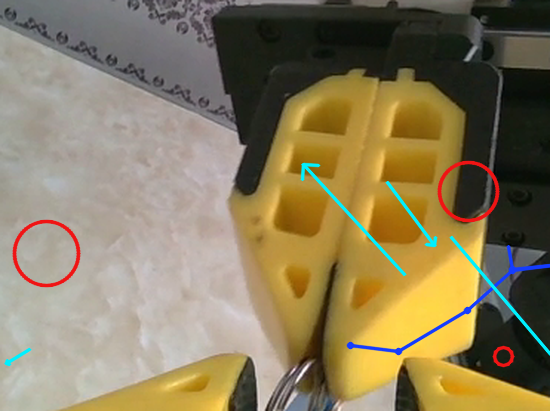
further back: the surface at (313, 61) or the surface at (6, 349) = the surface at (6, 349)
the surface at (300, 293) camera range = 4.3 in
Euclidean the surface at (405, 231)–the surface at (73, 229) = 15.1 in
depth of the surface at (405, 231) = 4.4 in
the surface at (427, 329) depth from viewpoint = 4.2 in
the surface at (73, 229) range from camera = 17.8 in
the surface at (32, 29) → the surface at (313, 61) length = 25.3 in
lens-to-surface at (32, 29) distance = 27.1 in
